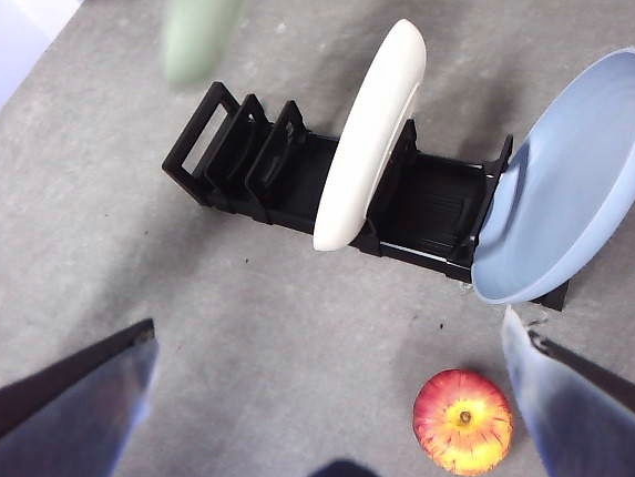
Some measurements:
Input: quick one: wrist camera frame, up or down for the fingers to point at the apple near column 463, row 427
Output: Down
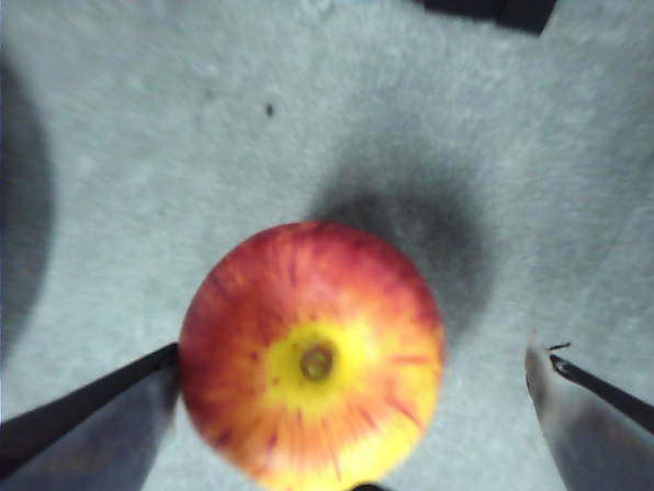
Input: quick one: wrist camera frame, up or down for the fingers to point at the apple near column 311, row 343
Output: Up
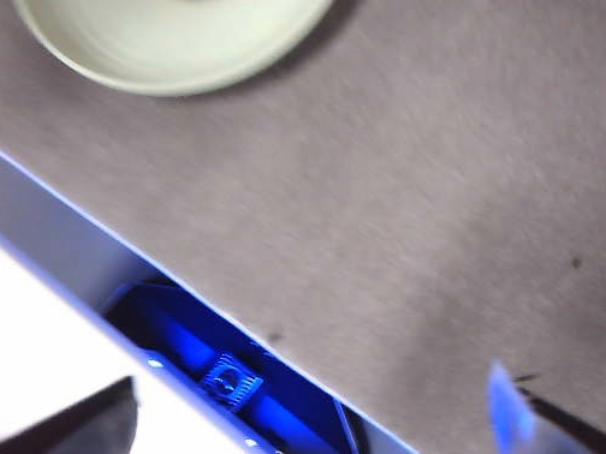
Input: quick one: wrist camera frame, up or down for the fingers to point at the cream-white plate near column 143, row 47
Output: Up
